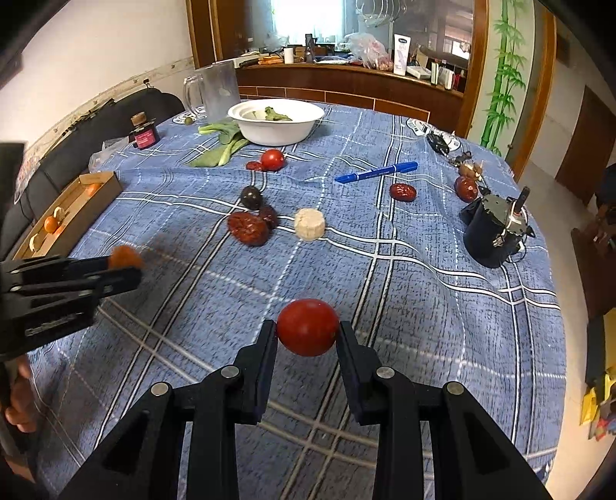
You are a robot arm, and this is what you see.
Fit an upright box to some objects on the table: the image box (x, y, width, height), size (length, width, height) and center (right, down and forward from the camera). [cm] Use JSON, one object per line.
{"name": "dried red date", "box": [228, 212, 42, 34], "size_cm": [4.1, 2.2, 2.0], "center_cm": [-5.5, -1.7, 20.8]}

